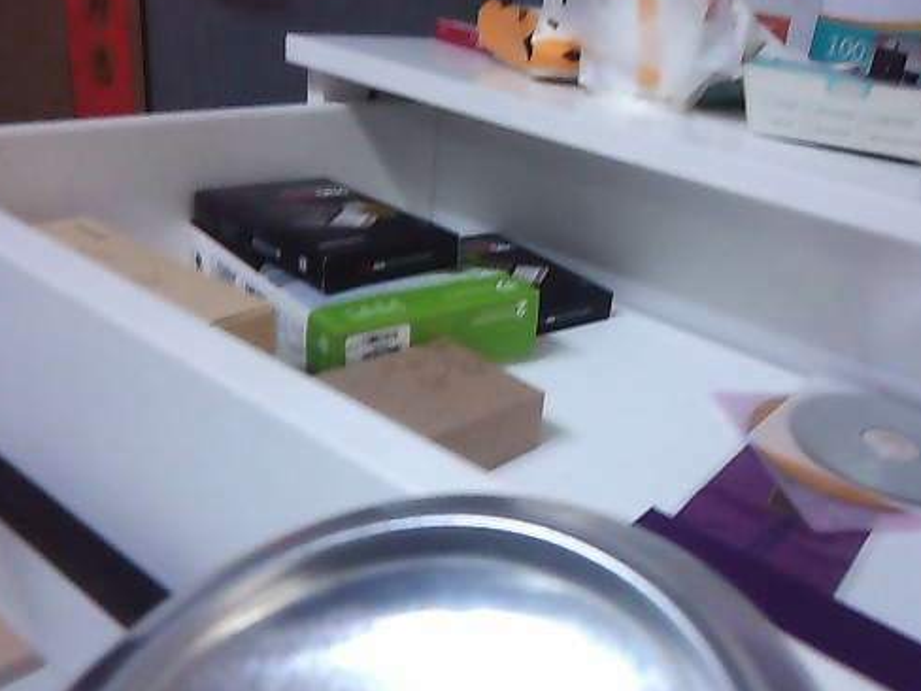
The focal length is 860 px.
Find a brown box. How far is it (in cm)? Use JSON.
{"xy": [436, 387], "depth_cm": 43.3}
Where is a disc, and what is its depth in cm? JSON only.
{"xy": [889, 448], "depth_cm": 50.1}
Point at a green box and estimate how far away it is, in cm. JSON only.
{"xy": [484, 308], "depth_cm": 50.5}
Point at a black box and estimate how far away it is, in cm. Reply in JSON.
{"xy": [327, 233], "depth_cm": 49.9}
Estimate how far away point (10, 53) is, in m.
1.743
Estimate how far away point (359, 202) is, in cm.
55.9
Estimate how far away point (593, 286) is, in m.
0.627
